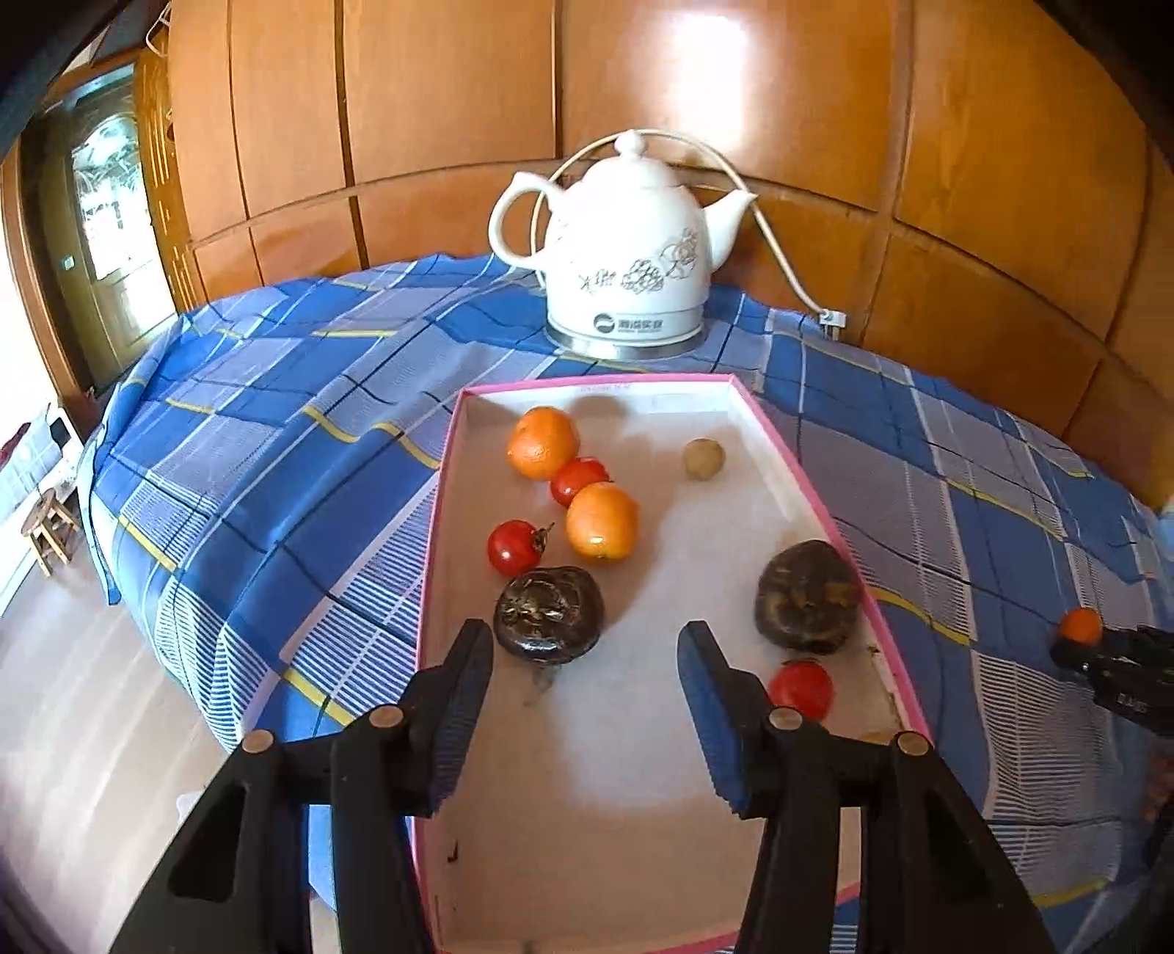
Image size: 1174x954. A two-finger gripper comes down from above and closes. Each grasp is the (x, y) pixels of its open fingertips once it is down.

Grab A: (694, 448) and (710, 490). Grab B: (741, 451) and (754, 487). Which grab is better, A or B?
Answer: A

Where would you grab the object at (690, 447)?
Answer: [[673, 473], [732, 467]]

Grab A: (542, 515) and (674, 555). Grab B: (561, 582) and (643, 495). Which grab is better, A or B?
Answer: A

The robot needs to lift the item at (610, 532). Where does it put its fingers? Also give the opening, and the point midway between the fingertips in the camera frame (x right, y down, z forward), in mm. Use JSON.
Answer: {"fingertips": [[547, 538], [657, 541]], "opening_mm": 54, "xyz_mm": [9, 14, 221]}

